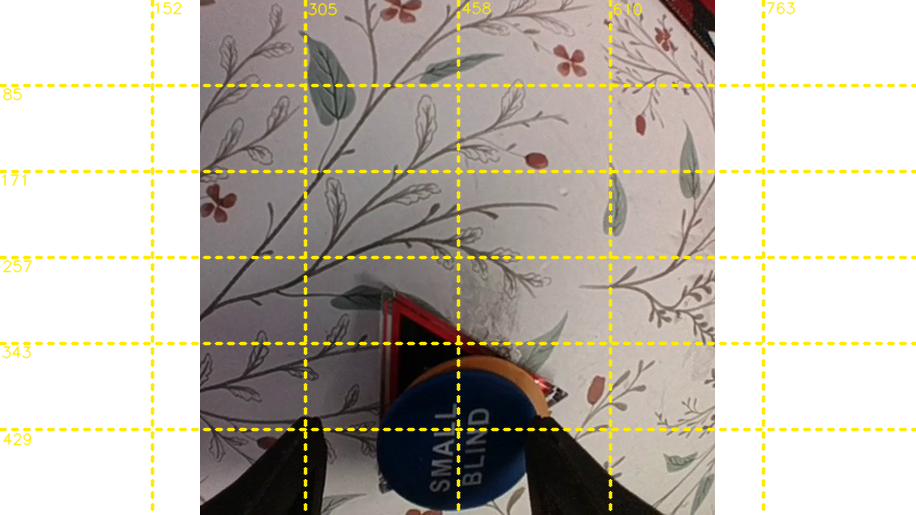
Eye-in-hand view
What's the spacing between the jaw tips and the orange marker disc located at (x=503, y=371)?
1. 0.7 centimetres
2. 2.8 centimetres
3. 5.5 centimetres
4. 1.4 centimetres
2
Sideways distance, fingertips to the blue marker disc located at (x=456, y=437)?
0.8 centimetres to the right
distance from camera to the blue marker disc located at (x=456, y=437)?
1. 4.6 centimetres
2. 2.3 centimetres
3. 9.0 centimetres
3
